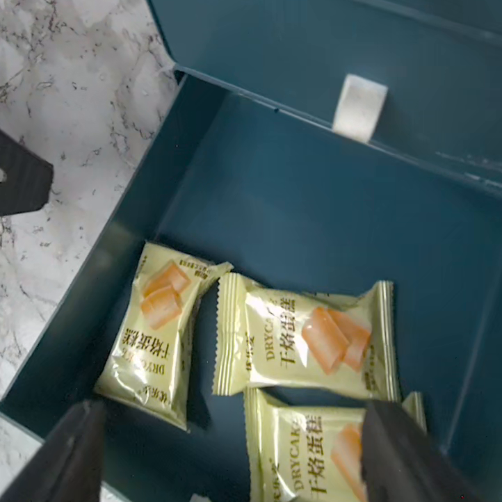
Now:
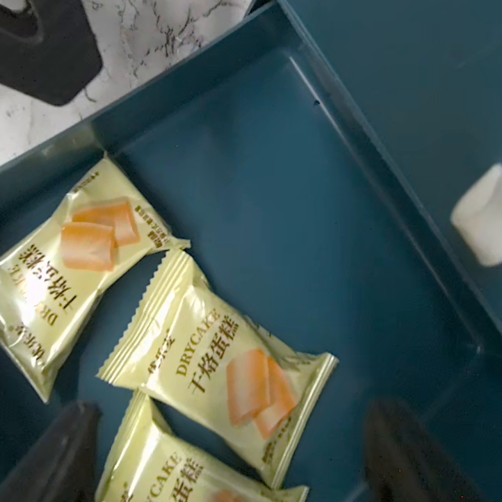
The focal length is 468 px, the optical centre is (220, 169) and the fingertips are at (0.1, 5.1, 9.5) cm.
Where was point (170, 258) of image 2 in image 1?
[224, 283]
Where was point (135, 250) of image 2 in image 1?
[190, 290]
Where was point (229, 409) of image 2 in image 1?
[319, 364]
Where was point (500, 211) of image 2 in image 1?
[353, 102]
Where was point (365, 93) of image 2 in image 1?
[269, 89]
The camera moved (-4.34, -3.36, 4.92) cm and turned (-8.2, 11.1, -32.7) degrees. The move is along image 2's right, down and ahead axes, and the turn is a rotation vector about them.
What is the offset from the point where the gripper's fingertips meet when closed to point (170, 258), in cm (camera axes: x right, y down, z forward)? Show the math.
Match in image 1: (224, 283)
Lens distortion: small
With the camera's turn undone = (224, 283) rotated by (8.2, -11.1, 32.7) degrees = (93, 178)
Shift in y = 178 - 258 = -80 px
Pixels from centre = 178 - 169 = 9 px
Depth = (focal length * move down - pixels from centre * move ahead) / shift = (468 * (-3.36) - 9 * 4.92) / (-80) = (-1572.48 - 44.28) / (-80) = -1616.76 / (-80) = 20.2 cm
Right of the camera ~ -2.1 cm
Down from the camera ~ 3.6 cm
From the fingertips = (right, down, depth) - fingertips = (-2.1, 3.6, 20.2) - (0.1, 5.1, 9.5) = (-2.2, -1.5, 10.7) cm
Would closing now pinch that exact spot? no
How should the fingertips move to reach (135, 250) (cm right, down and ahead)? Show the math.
Match in image 1: (190, 290)
Lens distortion: small
With the camera's turn undone = (190, 290) rotated by (8.2, -11.1, 32.7) degrees = (59, 166)
Shift in y = 166 - 250 = -84 px
Pixels from centre = 166 - 169 = -3 px
Depth = (focal length * move down - pixels from centre * move ahead) / shift = (468 * (-3.36) - (-3) * 4.92) / (-84) = (-1572.48 - (-14.76)) / (-84) = -1557.72 / (-84) = 18.5 cm
Right of the camera ~ -3.4 cm
Down from the camera ~ 3.0 cm
From the fingertips = (right, down, depth) - fingertips = (-3.4, 3.0, 18.5) - (0.1, 5.1, 9.5) = (-3.5, -2.1, 9.0) cm
Would closing now pinch that exact spot? no
